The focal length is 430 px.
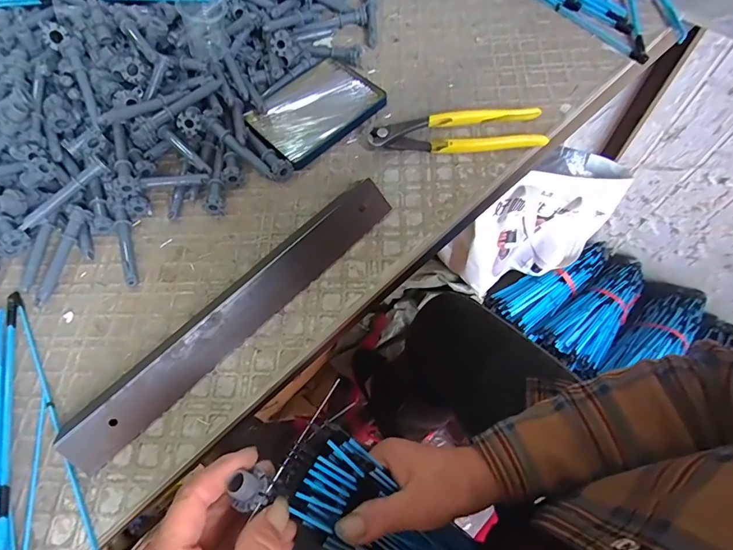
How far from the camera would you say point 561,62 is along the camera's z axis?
451 millimetres

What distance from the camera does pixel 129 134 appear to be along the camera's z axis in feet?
1.368

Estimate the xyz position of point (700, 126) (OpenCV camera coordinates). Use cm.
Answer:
(53.7, -24.0, 70.5)

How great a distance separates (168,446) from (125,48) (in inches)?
15.31

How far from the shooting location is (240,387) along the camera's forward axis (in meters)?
0.328

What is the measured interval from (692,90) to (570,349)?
1.594ft

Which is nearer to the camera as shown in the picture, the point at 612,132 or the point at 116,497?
the point at 116,497

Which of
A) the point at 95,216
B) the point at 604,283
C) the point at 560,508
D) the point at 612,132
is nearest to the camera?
the point at 560,508

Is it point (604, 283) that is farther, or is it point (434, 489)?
point (604, 283)

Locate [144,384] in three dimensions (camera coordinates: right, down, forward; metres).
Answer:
(-0.168, 0.082, 0.314)

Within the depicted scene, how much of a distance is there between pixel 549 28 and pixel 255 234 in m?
0.394

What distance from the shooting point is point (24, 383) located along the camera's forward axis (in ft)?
1.120

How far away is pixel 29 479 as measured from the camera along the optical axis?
1.005 feet

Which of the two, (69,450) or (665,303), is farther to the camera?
(665,303)

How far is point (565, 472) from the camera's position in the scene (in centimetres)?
30.2

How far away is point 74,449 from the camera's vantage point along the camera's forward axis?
0.977 ft

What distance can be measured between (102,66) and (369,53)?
0.282 m

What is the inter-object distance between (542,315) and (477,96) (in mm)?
599

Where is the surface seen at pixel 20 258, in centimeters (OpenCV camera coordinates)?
(-33.0, -1.6, 39.3)

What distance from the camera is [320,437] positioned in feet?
0.834

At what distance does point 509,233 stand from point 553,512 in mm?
613

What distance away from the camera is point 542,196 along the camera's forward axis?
744 mm

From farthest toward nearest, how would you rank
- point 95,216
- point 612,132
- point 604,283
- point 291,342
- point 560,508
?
1. point 604,283
2. point 612,132
3. point 95,216
4. point 291,342
5. point 560,508
